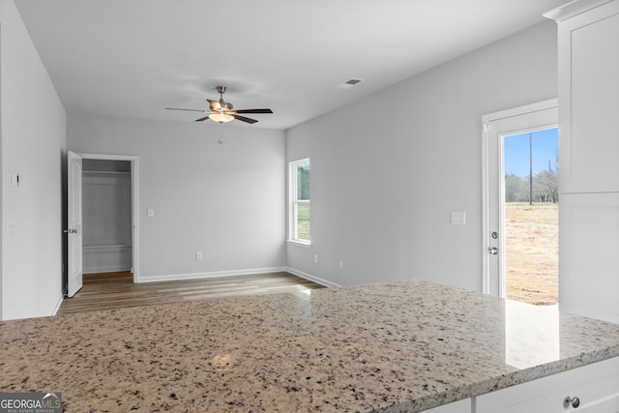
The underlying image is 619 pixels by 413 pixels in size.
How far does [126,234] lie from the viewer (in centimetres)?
798

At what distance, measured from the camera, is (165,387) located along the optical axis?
0.77 metres

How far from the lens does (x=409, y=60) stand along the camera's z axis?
13.4ft

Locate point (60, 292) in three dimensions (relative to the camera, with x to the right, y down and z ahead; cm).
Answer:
(-310, 107, 536)

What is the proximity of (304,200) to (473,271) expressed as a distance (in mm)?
3946

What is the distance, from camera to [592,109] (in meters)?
2.41

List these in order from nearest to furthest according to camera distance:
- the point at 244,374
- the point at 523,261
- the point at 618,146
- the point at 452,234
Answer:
the point at 244,374 → the point at 618,146 → the point at 523,261 → the point at 452,234

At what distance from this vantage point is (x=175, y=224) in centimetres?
700

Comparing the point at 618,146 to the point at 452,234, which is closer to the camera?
the point at 618,146

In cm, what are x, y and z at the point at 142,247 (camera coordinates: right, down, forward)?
(-263, 64, 679)

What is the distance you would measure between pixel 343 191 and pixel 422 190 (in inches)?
65.8

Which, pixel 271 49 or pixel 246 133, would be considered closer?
pixel 271 49

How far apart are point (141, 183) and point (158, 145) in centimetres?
65

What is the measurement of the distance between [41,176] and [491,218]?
405 centimetres

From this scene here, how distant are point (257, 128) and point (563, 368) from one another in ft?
22.9

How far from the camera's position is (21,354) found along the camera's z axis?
0.95 m

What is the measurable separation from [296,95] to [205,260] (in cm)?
333

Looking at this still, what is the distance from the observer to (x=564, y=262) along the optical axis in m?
2.57

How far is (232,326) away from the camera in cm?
117

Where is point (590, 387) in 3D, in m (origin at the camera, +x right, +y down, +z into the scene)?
(0.65, 0.42, 1.00)

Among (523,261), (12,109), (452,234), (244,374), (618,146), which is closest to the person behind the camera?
(244,374)

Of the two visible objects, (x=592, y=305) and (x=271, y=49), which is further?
(x=271, y=49)

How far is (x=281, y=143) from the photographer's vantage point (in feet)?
25.6
